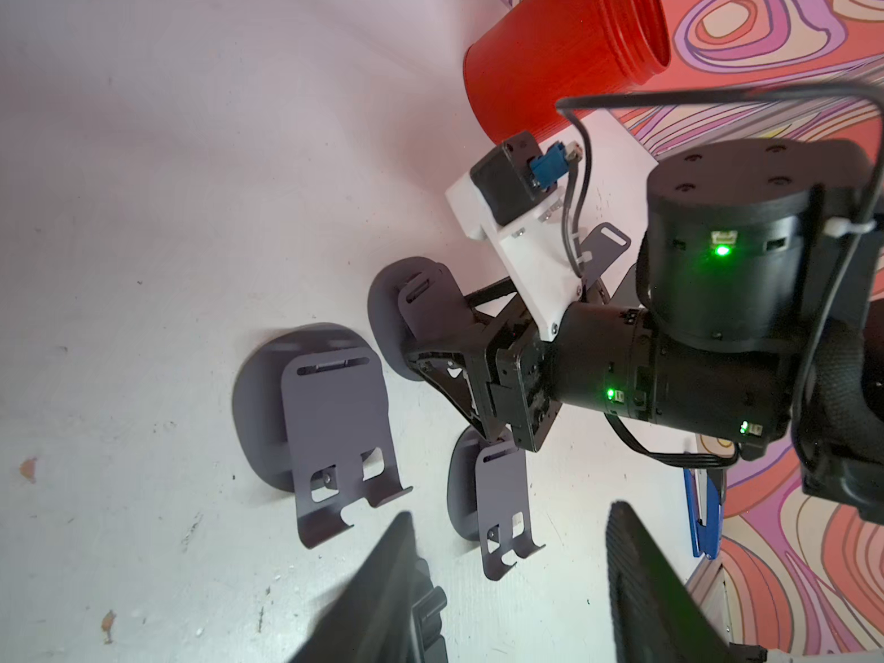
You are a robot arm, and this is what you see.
Should the end effector go left or right so it's aligned with the red pen cup located at <585, 38>? Right.
Does the TCP fall short of the red pen cup located at <585, 38> after 190 mm along its heading? True or false? true
